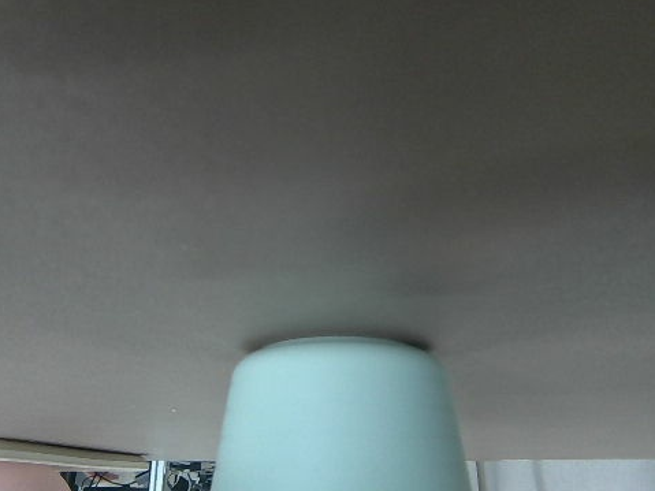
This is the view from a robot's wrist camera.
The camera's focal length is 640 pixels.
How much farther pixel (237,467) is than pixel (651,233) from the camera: 50 mm.
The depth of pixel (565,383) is 232 mm.
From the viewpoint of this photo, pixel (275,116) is 65 mm away.
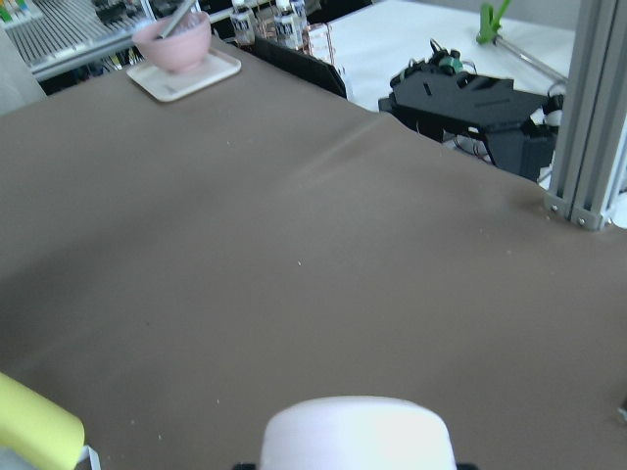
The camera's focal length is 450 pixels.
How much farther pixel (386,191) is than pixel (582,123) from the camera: 180 mm.
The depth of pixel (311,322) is 485 mm.
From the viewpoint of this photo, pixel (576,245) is 493 mm away.
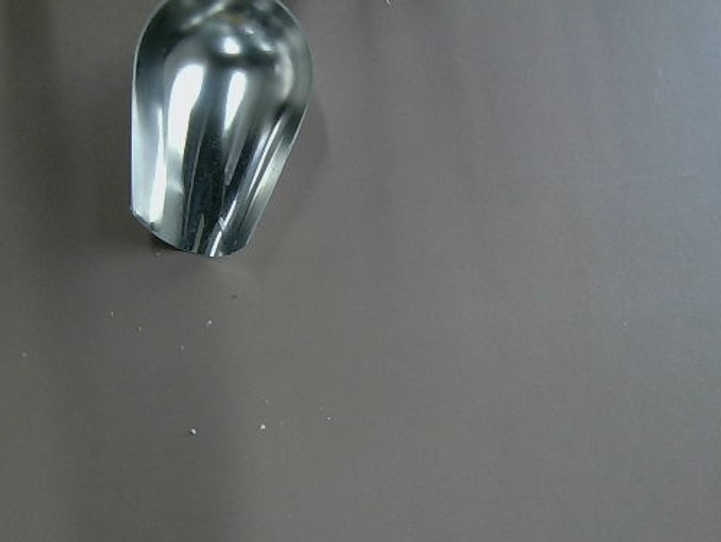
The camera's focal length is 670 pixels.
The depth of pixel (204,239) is 387 mm.
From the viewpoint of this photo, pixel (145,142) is 373 mm away.
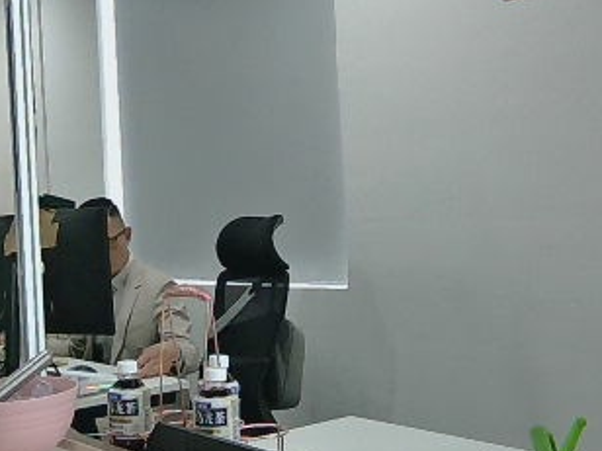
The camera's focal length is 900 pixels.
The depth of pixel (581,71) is 2856 mm.
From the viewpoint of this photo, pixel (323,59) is 3648 mm away.
